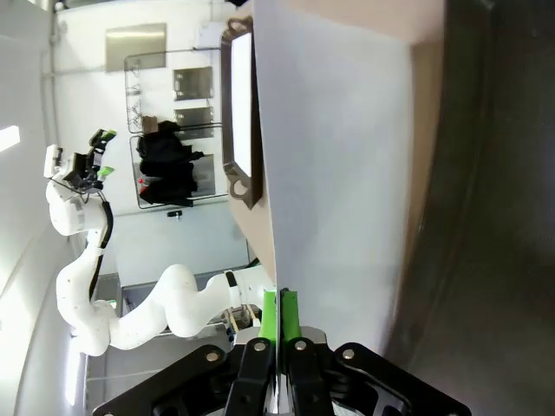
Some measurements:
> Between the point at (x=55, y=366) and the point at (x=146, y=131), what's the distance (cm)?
Straight line: 288.6 centimeters.
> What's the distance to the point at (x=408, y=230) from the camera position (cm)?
Around 20.2 centimeters.
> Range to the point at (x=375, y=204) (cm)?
Around 17.7 centimeters.
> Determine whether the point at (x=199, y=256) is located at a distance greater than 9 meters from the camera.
No.
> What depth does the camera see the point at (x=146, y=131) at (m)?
Around 3.578 meters.
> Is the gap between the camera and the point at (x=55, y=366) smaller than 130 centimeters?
No.
